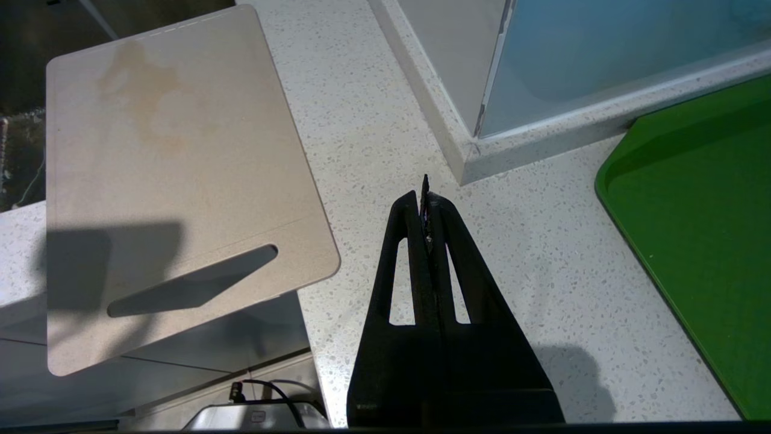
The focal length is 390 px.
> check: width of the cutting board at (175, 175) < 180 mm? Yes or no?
No
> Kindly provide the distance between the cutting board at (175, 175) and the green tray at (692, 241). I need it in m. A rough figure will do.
About 0.48 m
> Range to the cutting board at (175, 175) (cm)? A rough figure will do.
About 38 cm
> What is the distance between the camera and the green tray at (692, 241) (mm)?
About 336 mm
